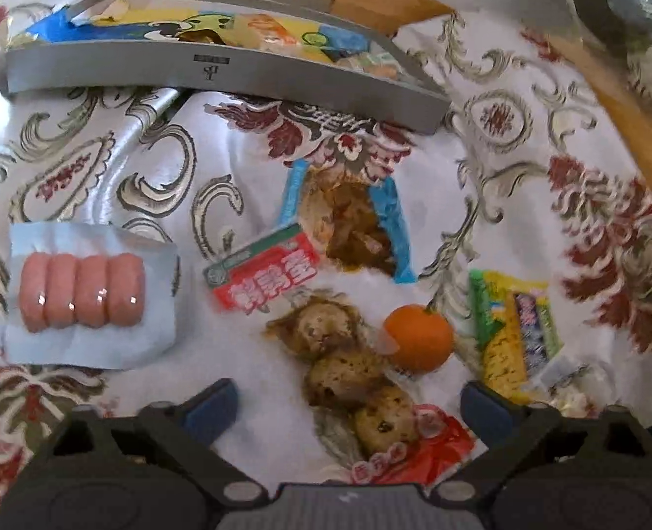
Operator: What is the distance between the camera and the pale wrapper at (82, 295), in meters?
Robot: Maybe 0.132 meters.
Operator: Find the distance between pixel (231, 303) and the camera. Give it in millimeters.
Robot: I'd estimate 177 millimeters.
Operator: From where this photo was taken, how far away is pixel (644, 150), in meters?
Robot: About 0.342 meters.
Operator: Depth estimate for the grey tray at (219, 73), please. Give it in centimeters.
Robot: Estimated at 21.7 centimeters.
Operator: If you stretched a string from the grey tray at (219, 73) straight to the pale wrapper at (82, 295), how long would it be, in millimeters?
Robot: roughly 167 millimeters
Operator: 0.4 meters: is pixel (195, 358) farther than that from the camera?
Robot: nope
